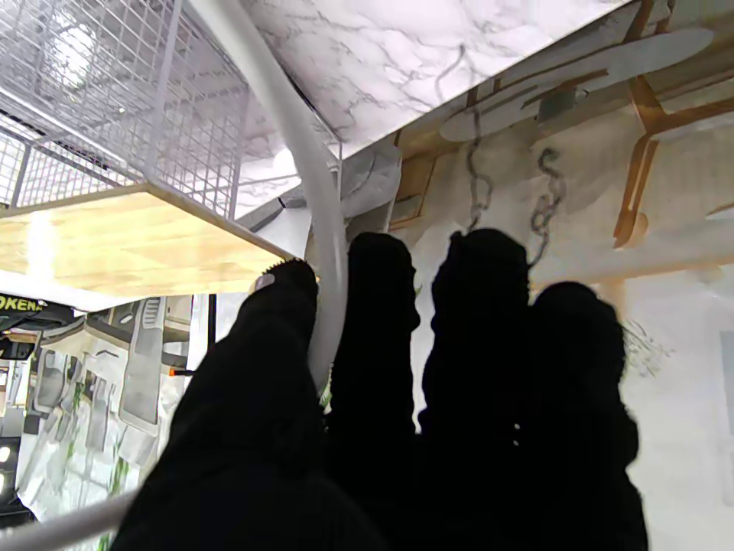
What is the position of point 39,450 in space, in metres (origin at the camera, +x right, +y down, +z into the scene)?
(-1.875, 0.998, 2.302)

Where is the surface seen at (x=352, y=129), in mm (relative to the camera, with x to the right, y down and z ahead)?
(-17, -170, 496)

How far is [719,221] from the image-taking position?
0.427m

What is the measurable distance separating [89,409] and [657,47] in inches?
92.17

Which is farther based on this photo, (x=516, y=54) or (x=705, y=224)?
(x=705, y=224)

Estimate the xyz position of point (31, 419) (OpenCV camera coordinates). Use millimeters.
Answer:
(-2160, 926, 2600)

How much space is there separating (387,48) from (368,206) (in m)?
0.541

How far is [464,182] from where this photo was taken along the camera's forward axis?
2.381 ft

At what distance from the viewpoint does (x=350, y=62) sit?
1.293 feet

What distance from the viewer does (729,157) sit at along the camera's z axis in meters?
0.447

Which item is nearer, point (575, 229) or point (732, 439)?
point (732, 439)

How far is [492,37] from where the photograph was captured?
1.182 feet

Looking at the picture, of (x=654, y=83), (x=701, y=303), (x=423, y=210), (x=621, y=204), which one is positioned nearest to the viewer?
(x=701, y=303)

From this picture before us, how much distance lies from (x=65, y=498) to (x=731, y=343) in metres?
2.436

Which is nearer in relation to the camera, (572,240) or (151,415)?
(572,240)

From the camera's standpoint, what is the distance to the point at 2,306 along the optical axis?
187.1 cm

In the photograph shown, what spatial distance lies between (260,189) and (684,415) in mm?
600

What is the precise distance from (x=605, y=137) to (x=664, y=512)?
0.447m

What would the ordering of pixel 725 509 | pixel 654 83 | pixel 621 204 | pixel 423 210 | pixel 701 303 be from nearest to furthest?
pixel 725 509 → pixel 701 303 → pixel 621 204 → pixel 654 83 → pixel 423 210

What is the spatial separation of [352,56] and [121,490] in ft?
5.588

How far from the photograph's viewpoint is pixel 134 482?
140.7 cm

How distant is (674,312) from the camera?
0.422m

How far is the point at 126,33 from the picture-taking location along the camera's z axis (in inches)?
14.42
